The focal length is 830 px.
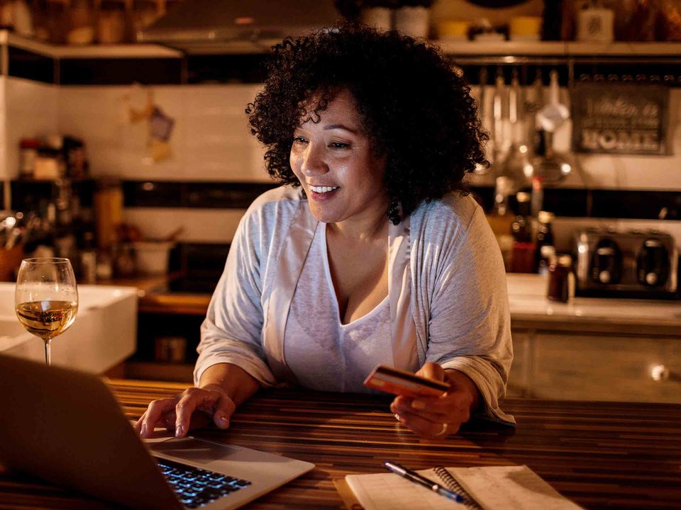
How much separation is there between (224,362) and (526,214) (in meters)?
2.13

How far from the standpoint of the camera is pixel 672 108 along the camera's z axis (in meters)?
3.33

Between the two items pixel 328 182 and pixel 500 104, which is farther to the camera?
pixel 500 104

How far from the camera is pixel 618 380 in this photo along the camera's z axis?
2786 mm

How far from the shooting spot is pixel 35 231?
3.11m

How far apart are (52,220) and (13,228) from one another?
0.31 meters

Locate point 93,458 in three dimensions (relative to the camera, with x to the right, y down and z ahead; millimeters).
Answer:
(-258, 213, 857)

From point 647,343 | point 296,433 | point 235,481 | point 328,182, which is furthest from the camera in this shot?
point 647,343

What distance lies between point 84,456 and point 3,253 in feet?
7.15

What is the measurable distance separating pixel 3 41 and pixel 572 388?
2356 mm

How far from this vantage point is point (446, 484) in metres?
0.99

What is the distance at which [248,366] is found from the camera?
1470 millimetres

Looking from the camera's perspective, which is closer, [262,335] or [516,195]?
[262,335]

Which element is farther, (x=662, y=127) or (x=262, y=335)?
(x=662, y=127)

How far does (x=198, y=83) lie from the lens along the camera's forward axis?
3476 mm

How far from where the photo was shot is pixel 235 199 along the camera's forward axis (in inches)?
139

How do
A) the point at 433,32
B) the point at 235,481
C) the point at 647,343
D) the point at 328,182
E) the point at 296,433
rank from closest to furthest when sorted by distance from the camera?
the point at 235,481, the point at 296,433, the point at 328,182, the point at 647,343, the point at 433,32

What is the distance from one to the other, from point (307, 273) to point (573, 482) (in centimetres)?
70

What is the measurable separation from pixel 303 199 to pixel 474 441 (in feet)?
2.19

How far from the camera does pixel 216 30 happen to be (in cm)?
285

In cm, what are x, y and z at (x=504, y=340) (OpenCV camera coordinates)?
(28, 15, 146)

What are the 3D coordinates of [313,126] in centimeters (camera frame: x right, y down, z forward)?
(-5, -23, 151)

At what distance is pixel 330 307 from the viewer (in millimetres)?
1560
